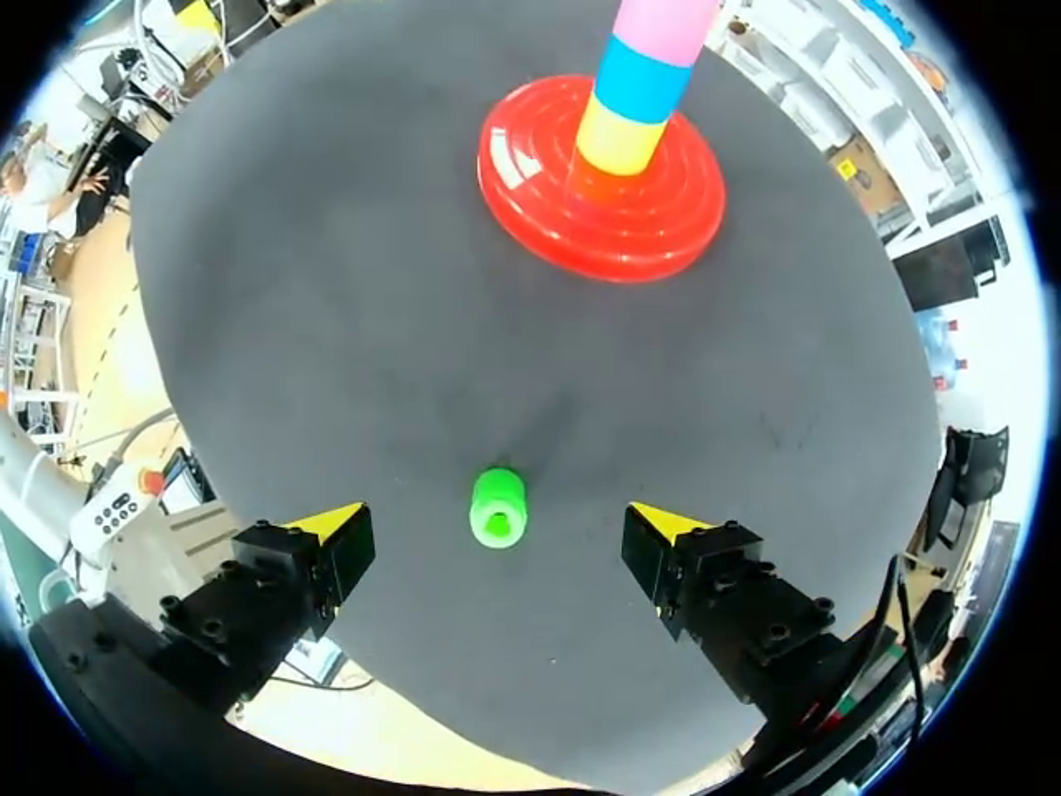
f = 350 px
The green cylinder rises 52 millimeters from the tabletop.
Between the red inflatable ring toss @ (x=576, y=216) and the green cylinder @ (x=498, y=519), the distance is 157 millimeters.
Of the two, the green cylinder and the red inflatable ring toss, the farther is the red inflatable ring toss.
